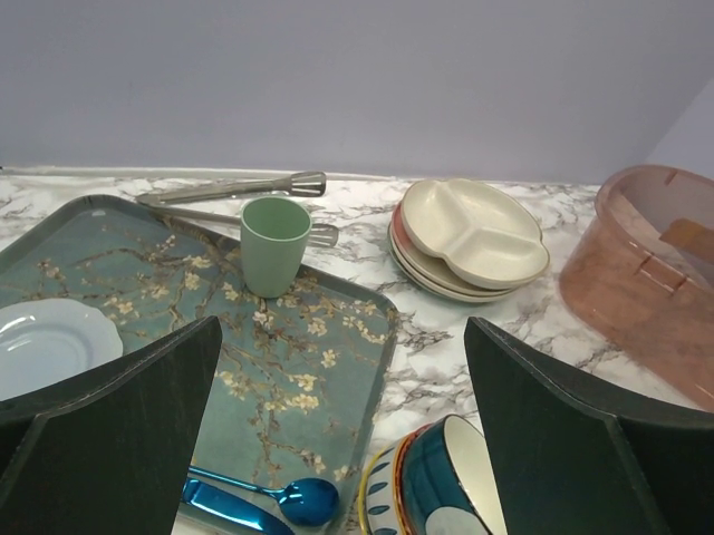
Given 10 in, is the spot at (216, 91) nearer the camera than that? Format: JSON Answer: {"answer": false}
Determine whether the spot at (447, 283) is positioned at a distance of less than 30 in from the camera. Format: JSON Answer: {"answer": true}
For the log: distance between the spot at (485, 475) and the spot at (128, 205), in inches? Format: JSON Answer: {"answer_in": 20.9}
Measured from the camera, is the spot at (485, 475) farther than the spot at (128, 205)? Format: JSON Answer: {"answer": false}
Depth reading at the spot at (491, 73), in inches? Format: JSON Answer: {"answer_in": 27.0}
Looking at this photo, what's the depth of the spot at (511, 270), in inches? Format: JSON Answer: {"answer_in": 23.5}
